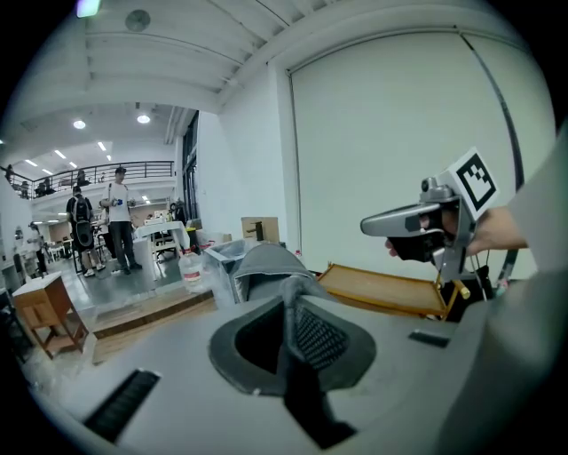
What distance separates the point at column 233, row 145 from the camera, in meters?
About 1.446 meters from the camera.
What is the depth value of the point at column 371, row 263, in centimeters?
Its depth is about 86.5 centimeters.
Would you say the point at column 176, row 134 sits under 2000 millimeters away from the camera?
no
